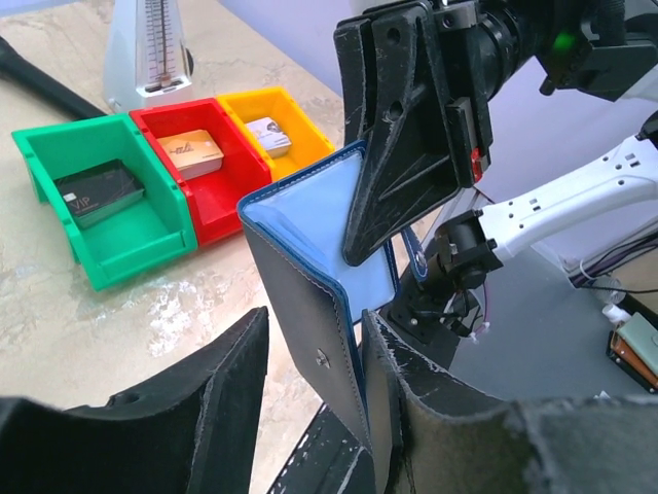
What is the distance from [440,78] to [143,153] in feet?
1.265

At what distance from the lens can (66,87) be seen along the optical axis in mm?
526

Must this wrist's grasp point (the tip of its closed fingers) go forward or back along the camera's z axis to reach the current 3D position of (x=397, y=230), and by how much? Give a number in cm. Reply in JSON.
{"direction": "forward", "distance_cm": 7.4}

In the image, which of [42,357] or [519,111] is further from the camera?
[519,111]

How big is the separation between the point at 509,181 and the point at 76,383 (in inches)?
29.85

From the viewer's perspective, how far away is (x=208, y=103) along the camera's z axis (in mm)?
543

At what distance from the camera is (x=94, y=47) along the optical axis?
2.035 feet

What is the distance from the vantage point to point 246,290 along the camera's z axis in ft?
1.672

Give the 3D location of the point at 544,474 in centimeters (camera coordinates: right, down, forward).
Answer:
(1.6, 1.7, 3.0)

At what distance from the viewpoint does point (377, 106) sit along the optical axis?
0.656 feet

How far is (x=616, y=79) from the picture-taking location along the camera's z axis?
257mm

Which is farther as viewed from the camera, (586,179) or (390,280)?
(586,179)

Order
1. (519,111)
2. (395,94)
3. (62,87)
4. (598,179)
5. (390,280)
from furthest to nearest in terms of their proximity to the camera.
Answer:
(519,111), (62,87), (598,179), (390,280), (395,94)

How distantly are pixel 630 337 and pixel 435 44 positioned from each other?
2.389 feet

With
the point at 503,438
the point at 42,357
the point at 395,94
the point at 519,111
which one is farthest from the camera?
the point at 519,111

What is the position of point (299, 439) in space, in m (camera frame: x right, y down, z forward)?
(-0.040, 0.210, 0.442)

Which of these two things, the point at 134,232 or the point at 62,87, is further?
the point at 62,87

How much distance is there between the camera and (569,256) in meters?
0.796

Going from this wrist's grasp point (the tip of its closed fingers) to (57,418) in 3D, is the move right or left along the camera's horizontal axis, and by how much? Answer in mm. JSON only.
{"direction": "left", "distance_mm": 18}

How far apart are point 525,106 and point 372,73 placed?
0.587 m

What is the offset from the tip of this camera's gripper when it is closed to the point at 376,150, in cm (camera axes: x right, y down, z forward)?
(2.9, -7.4, 5.3)

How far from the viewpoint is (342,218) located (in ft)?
0.675

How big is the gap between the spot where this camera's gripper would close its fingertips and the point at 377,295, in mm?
86

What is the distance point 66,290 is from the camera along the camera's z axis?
0.426m

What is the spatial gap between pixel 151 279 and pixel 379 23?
0.395 m

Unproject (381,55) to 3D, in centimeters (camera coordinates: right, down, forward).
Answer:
(2.2, -9.3, 18.9)

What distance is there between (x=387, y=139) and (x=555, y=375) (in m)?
0.600
